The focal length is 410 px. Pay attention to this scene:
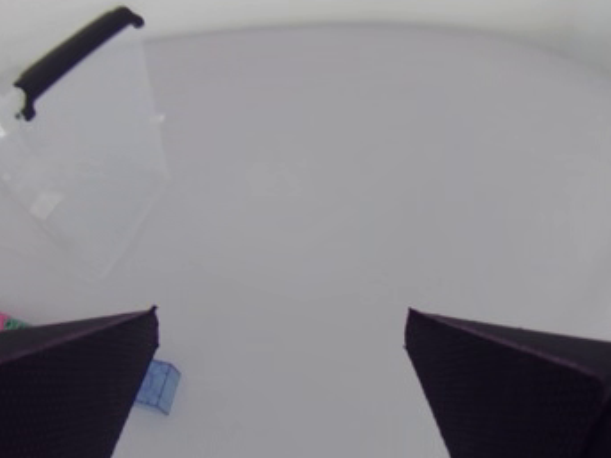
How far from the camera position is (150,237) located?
13.11 inches

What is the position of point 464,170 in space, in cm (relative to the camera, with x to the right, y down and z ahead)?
(14.9, -5.4, 35.7)

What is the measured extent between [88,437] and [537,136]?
458mm

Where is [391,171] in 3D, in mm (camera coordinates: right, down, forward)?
(78, -52, 363)

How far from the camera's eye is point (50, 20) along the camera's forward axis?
0.615 meters

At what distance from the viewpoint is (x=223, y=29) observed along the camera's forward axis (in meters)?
0.632

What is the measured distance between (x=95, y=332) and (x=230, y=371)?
0.195m

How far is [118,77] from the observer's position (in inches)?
10.47

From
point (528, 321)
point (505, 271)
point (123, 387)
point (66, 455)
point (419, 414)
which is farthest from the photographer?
point (505, 271)

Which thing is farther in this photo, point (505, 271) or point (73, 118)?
point (505, 271)

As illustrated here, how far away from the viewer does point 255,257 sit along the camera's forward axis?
31.2cm

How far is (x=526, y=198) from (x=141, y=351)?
34.1 cm

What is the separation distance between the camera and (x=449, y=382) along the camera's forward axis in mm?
81

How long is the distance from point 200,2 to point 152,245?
1.583ft

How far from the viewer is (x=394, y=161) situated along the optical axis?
37.2 cm

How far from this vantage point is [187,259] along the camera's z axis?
0.314m

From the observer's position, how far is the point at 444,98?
1.438ft

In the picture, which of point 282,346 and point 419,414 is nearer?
point 419,414

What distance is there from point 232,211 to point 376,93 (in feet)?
0.756

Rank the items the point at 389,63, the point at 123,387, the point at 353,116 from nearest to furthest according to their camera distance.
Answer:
the point at 123,387, the point at 353,116, the point at 389,63

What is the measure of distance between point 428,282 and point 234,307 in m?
0.141

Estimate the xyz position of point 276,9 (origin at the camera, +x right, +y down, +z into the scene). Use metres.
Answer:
(-0.044, -0.361, 0.598)

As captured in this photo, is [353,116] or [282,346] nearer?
[282,346]
